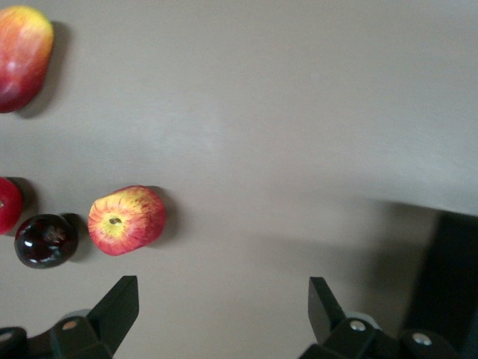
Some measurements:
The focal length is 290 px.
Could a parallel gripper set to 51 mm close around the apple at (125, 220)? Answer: no
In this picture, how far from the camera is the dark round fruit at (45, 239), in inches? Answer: 12.1 in
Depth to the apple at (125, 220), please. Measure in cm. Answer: 27.8 cm
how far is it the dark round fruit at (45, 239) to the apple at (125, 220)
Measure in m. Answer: 0.105 m
